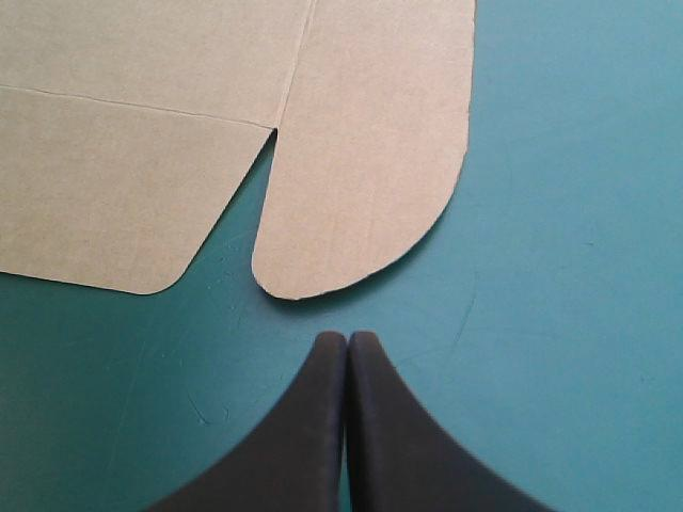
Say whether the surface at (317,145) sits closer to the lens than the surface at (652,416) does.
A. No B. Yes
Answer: A
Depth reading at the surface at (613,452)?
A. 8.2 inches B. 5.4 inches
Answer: A
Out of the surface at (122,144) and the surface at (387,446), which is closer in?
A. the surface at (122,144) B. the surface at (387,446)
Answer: B
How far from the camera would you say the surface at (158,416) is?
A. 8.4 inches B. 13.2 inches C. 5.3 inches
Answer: A
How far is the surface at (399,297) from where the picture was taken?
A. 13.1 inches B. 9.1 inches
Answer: B
